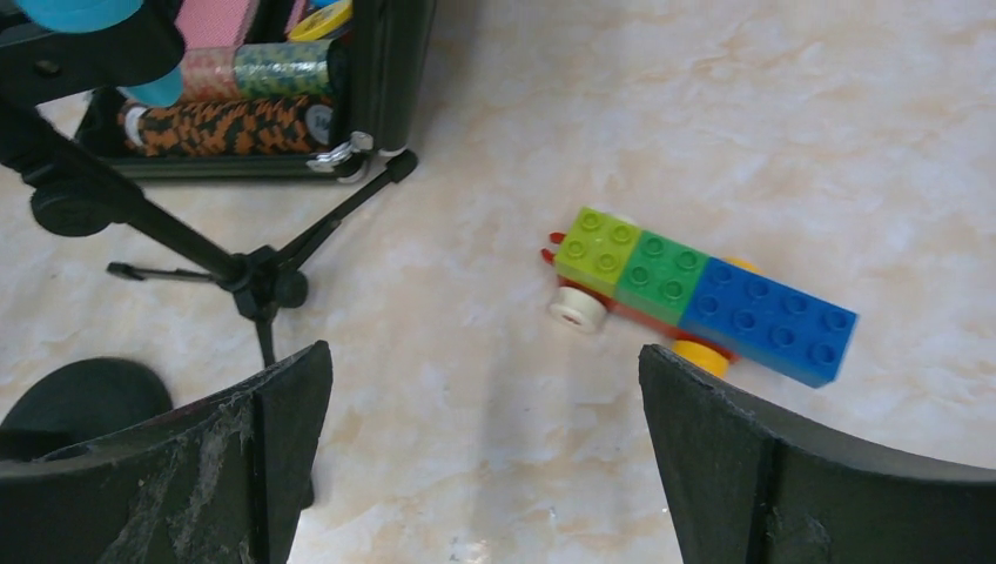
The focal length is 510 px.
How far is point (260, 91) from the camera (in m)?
0.33
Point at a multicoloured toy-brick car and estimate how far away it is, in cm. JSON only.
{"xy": [731, 316], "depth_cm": 22.0}
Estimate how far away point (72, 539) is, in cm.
5.7
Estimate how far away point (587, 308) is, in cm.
25.6
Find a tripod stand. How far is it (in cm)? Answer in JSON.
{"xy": [85, 199], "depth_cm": 17.2}
